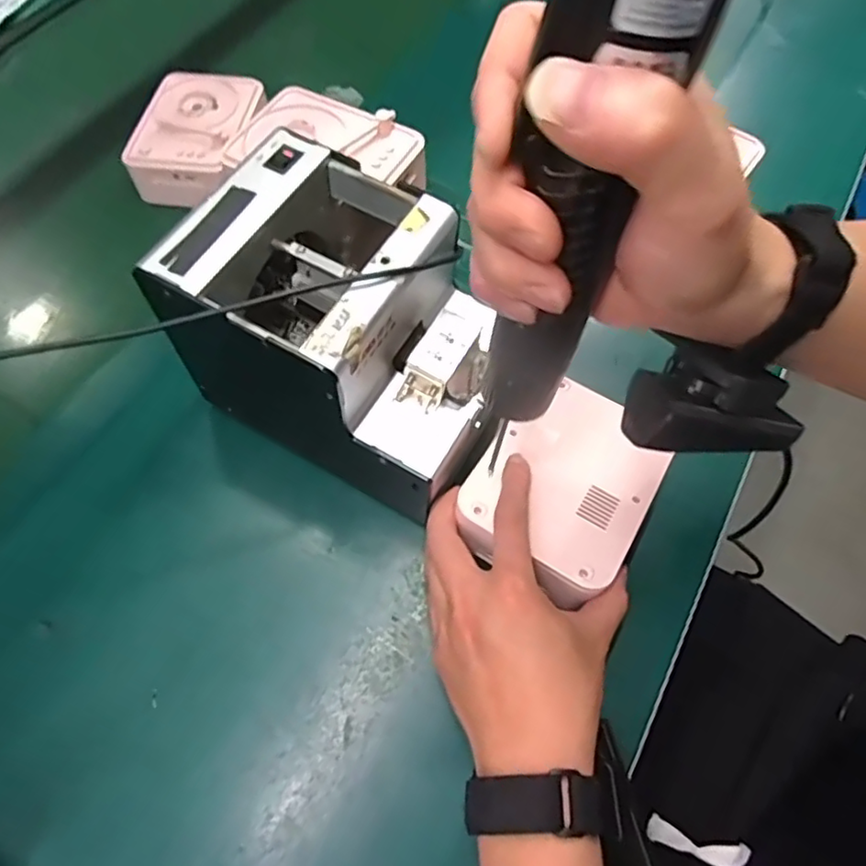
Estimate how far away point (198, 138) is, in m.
0.54
